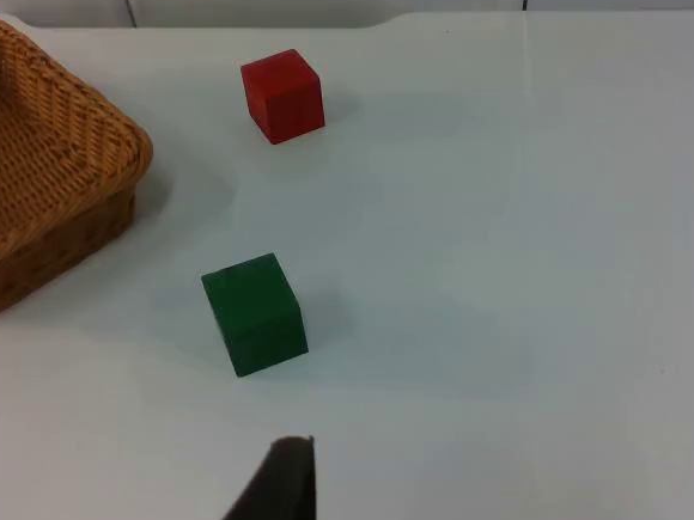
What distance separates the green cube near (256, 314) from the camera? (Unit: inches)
About 17 in.
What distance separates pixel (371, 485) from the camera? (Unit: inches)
About 16 in.
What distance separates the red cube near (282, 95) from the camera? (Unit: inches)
About 23 in.
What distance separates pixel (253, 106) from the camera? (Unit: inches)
About 24 in.
